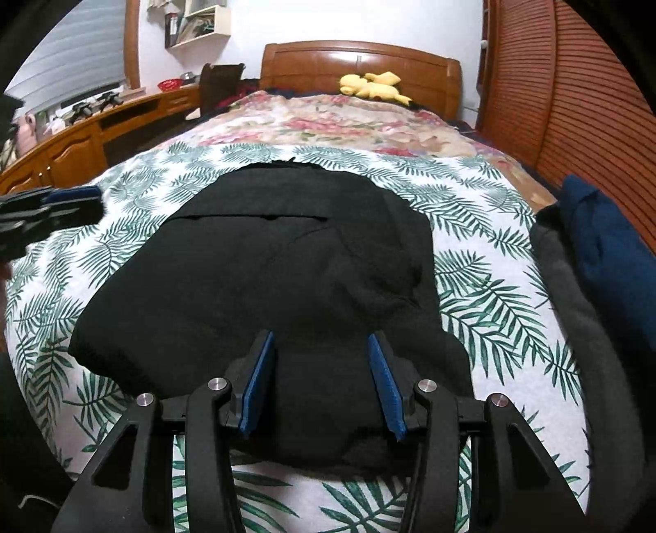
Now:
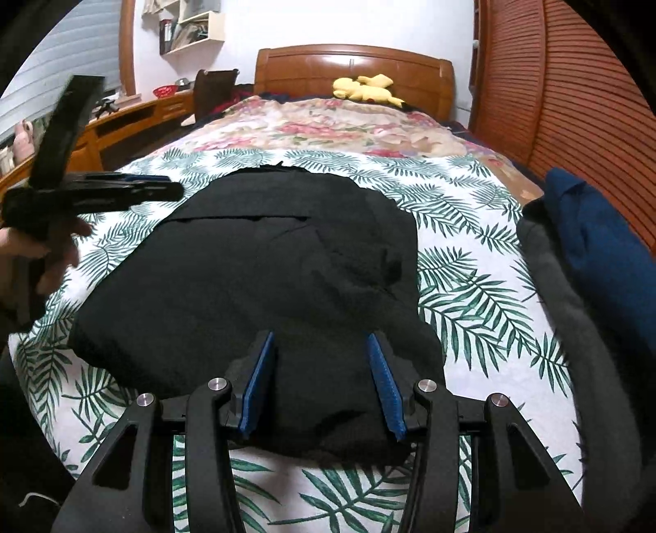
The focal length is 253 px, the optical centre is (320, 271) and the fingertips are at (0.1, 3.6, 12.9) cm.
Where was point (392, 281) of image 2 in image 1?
[412, 285]
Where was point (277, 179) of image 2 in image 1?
[287, 175]
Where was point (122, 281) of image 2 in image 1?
[127, 278]
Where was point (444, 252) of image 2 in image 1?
[458, 255]
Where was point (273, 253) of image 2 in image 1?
[283, 252]
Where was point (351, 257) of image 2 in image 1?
[363, 257]
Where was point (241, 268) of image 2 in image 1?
[249, 266]
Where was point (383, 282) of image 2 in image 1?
[397, 284]
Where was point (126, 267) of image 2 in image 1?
[132, 264]
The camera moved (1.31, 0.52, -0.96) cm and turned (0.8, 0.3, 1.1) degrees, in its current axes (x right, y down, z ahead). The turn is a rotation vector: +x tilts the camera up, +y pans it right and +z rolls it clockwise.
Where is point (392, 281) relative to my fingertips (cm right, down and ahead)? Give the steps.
Match in image 1: (412, 285)
Lens distortion: too large to triangulate
Depth ~ 16.9 cm
Right of the camera ~ 5.0 cm
Down from the camera ~ 0.7 cm
From the fingertips = (right, down, depth) - fingertips = (5.0, 0.7, 16.9) - (0.1, 3.6, 12.9) = (4.9, -2.9, 4.0) cm
If I closed now, would that point be between the fingertips? no
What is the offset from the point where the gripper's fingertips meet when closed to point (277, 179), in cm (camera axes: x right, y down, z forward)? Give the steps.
Match in image 1: (287, 175)
Lens distortion: too large to triangulate
Depth ~ 25.1 cm
Right of the camera ~ -4.6 cm
Down from the camera ~ -9.7 cm
From the fingertips = (right, down, depth) - fingertips = (-4.6, -9.7, 25.1) - (0.1, 3.6, 12.9) = (-4.7, -13.3, 12.2) cm
If I closed now, would that point be between the fingertips? no
